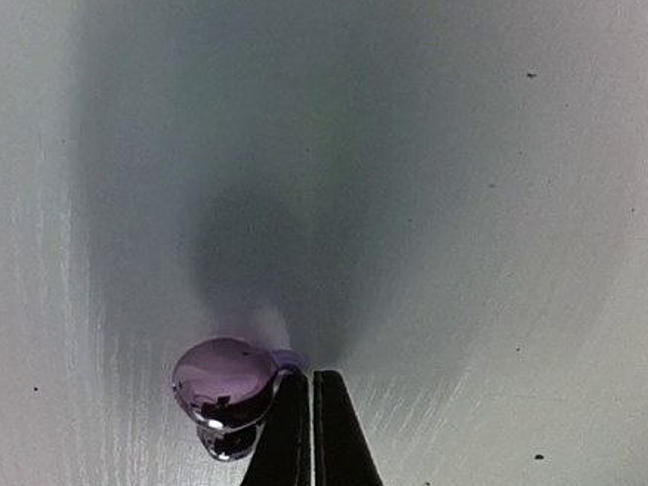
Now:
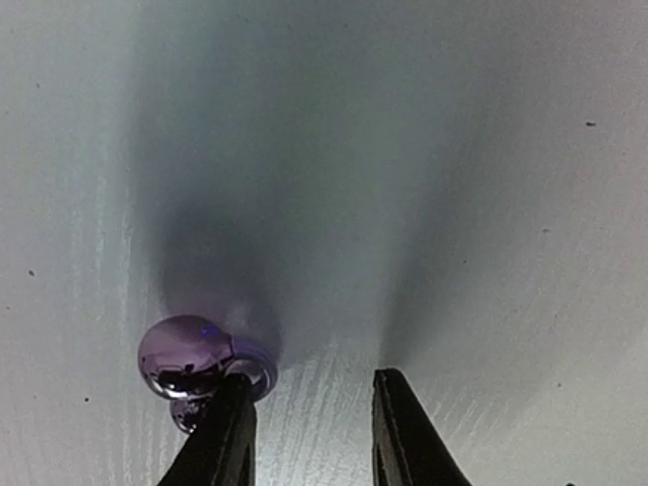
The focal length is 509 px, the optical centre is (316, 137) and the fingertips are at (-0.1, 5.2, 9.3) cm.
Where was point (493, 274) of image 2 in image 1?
[441, 236]
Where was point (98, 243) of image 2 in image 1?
[37, 220]
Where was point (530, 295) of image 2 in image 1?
[484, 257]
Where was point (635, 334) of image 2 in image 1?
[595, 292]
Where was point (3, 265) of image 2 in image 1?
out of view
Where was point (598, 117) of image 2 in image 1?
[537, 68]
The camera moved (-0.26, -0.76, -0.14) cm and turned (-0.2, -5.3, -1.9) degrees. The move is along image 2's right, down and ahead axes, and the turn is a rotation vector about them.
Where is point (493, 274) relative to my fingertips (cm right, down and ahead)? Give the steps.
Same point in image 1: (441, 236)
Lens distortion: too large to triangulate
Estimated depth ≈ 9.0 cm
Right of the camera ≈ 3.3 cm
Down from the camera ≈ 2.6 cm
From the fingertips = (right, down, depth) − fingertips = (3.3, 2.6, 9.0) − (-0.1, 5.2, 9.3) = (3.4, -2.6, -0.3) cm
Between the fingers? no
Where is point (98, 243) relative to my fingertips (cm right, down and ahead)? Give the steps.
Same point in image 1: (37, 220)
Lens distortion: noticeable, but triangulation still works here
Without the rotation = (37, 220) rotated by (0.2, 5.3, 1.9) degrees = (93, 206)
Disparity in y = 206 − 243 = -37 px
Pixels from centre = 206 − 137 = 69 px
Depth = (focal length × move down − pixels from centre × move ahead) ÷ disparity = (509 × (-0.76) − 69 × (-0.14)) ÷ (-37) = (-386.84 − (-9.66)) ÷ (-37) = -377.18 ÷ (-37) = 10.2 cm
Right of the camera ≈ -4.7 cm
Down from the camera ≈ 2.3 cm
From the fingertips = (right, down, depth) − fingertips = (-4.7, 2.3, 10.2) − (-0.1, 5.2, 9.3) = (-4.6, -2.9, 0.9) cm
Between the fingers? no
